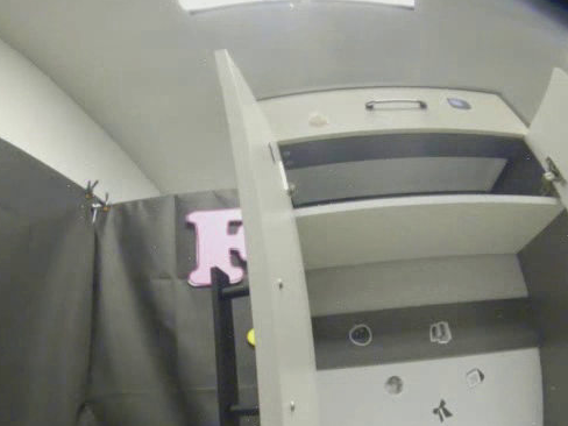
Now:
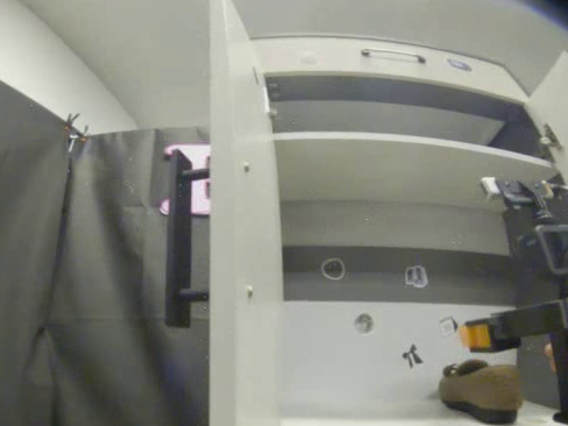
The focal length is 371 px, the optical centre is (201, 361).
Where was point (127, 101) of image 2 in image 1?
[143, 163]
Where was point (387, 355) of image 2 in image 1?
[418, 413]
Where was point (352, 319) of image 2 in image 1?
[382, 382]
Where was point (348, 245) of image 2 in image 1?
[372, 308]
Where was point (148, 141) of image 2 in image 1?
[169, 208]
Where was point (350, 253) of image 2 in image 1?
[375, 316]
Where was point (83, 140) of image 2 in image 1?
[105, 209]
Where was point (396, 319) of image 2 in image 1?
[424, 377]
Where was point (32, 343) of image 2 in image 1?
[73, 417]
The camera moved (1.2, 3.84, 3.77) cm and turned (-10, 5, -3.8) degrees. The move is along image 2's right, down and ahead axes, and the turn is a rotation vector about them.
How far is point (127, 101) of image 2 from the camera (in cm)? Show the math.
In image 1: (143, 163)
Lens distortion: too large to triangulate
Estimated depth ≈ 206.4 cm
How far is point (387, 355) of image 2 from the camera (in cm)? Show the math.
In image 1: (418, 413)
Lens distortion: too large to triangulate
Estimated depth ≈ 68.1 cm
